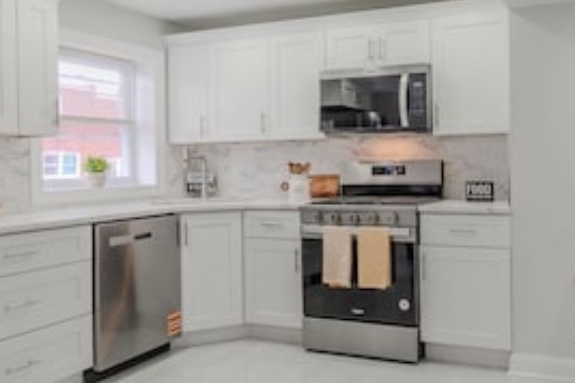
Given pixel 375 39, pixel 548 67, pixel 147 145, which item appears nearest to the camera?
pixel 548 67

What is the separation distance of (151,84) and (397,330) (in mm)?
2705

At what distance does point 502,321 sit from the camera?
3152 mm

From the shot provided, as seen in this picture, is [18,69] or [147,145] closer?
[18,69]

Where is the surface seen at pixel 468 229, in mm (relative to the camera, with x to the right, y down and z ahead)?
(1077, 222, 3249)

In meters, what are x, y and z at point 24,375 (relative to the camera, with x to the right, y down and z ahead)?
(-1.20, 0.86, 3.10)

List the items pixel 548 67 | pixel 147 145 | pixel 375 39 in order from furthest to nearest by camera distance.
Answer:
pixel 147 145 > pixel 375 39 > pixel 548 67

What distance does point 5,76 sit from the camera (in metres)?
3.41

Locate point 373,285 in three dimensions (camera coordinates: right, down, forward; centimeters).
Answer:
(55, 56, 349)

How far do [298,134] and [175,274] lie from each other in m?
1.26

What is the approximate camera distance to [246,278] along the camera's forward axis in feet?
13.5

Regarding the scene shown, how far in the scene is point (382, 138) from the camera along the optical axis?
4138 mm

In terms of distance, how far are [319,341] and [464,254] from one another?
1.10 metres

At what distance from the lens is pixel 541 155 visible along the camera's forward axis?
9.86 feet

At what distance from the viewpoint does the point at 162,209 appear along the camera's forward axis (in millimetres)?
3875

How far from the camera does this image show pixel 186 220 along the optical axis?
3999mm

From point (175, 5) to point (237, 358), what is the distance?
2555 millimetres

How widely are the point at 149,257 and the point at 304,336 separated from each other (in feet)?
3.55

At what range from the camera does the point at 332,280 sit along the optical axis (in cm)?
361

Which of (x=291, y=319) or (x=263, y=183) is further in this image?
(x=263, y=183)

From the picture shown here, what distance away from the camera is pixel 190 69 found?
471cm

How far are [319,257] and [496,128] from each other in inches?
54.9

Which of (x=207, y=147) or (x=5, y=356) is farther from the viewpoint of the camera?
(x=207, y=147)
